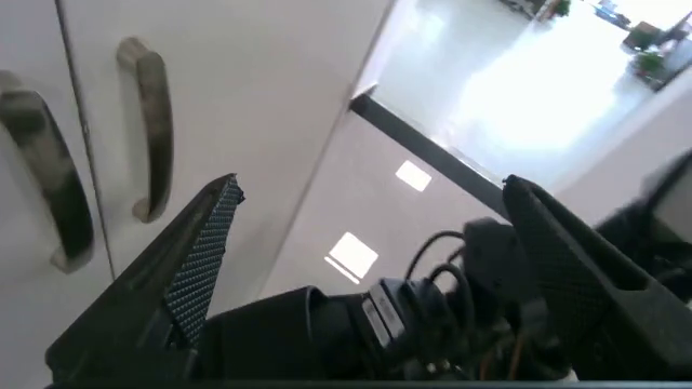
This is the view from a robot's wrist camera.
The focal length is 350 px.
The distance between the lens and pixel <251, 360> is 25.9 cm.
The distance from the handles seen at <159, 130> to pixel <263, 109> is 11.9 cm.
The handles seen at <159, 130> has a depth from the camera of 14.8 cm.
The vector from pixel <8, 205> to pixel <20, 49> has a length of 6.2 cm.
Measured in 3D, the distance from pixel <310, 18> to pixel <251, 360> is 24.9 cm.
